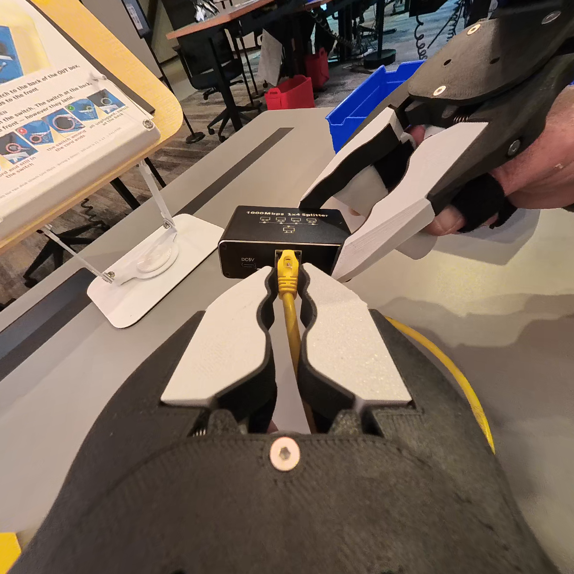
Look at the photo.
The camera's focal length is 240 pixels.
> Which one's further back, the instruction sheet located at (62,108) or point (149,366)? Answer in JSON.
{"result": "instruction sheet located at (62,108)"}
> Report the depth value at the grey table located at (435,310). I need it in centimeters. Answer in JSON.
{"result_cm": 25.4}
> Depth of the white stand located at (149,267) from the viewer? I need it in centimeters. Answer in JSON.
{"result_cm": 40.1}
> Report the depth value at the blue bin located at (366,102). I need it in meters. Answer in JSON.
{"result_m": 0.436}
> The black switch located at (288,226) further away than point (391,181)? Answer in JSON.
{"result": false}
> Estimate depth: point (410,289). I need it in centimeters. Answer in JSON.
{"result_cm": 27.6}
